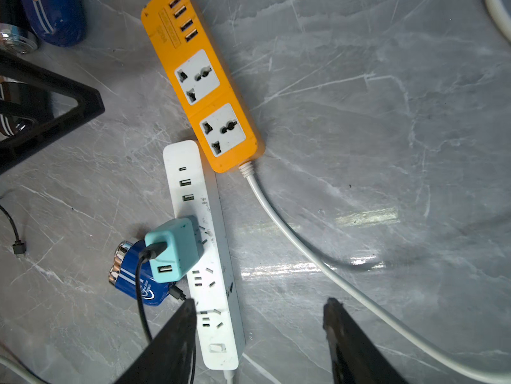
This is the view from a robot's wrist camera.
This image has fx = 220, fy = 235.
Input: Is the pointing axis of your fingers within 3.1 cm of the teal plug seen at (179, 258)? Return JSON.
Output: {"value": false}
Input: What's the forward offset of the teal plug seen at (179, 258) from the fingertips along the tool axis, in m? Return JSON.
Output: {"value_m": 0.068}
